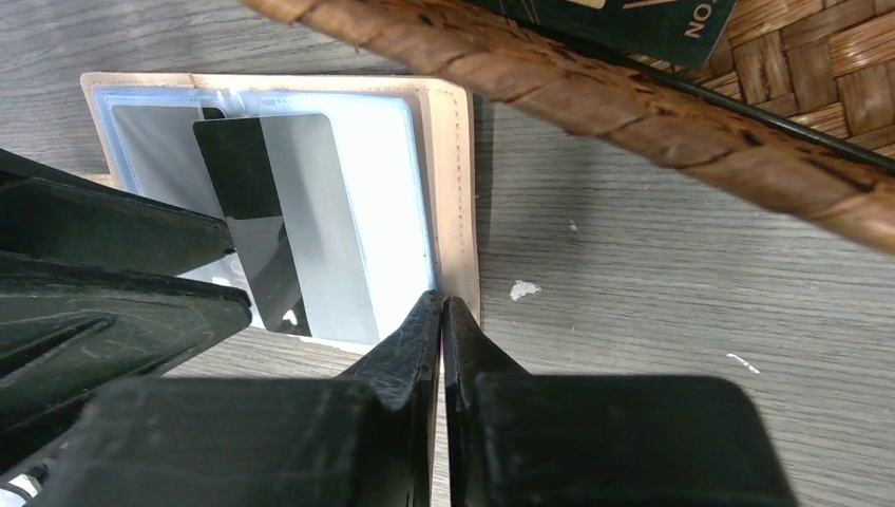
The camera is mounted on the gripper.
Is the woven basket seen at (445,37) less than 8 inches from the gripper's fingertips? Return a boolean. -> true
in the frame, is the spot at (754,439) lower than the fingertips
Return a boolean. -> true
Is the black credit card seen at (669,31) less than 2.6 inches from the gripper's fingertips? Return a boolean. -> false
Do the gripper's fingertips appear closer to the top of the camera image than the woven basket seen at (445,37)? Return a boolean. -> false
